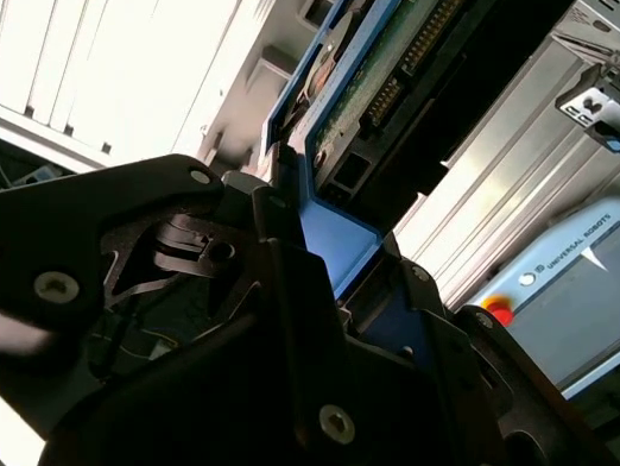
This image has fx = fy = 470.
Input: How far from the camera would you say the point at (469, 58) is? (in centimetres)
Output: approximately 11.5 centimetres
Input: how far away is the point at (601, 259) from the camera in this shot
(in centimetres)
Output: approximately 52.7 centimetres
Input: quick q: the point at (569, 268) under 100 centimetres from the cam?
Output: yes
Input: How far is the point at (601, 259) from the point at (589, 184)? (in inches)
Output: approximately 3.4 inches
